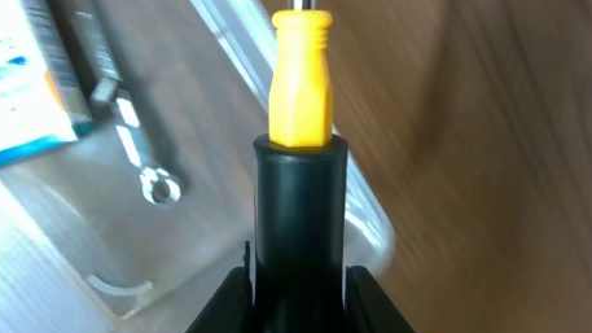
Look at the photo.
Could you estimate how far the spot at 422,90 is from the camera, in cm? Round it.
The spot at 422,90 sits about 28 cm away.
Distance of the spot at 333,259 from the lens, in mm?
It's about 85 mm away.
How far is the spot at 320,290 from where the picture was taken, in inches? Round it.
Approximately 3 in.
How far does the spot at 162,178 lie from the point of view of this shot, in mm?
The depth is 264 mm.
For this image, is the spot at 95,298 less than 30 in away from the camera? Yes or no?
Yes
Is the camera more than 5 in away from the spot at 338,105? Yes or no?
Yes
